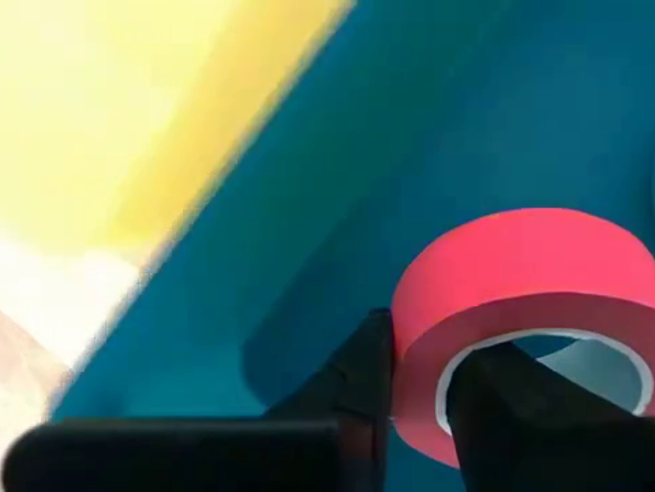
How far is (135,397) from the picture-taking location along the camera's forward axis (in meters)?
0.110

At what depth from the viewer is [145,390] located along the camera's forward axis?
11.1 cm

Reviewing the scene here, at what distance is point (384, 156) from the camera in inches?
5.54

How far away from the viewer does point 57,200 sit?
0.177m

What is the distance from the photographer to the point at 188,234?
9.4cm

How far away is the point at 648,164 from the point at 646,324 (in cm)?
8.6

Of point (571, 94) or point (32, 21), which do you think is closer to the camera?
point (571, 94)

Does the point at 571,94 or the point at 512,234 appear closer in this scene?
the point at 512,234

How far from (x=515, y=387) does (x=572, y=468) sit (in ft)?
0.062

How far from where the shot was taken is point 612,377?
0.268ft

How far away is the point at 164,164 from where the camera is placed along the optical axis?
166 millimetres

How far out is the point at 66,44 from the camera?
0.580 feet

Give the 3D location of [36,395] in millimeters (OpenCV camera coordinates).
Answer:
(-111, 57, 179)

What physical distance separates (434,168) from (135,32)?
121mm

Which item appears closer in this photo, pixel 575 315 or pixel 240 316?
pixel 575 315

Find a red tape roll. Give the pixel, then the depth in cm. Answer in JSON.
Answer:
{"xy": [546, 289], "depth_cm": 6.3}

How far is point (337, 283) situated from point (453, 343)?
76 mm

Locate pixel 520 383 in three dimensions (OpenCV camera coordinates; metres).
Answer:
(0.029, 0.021, 0.064)
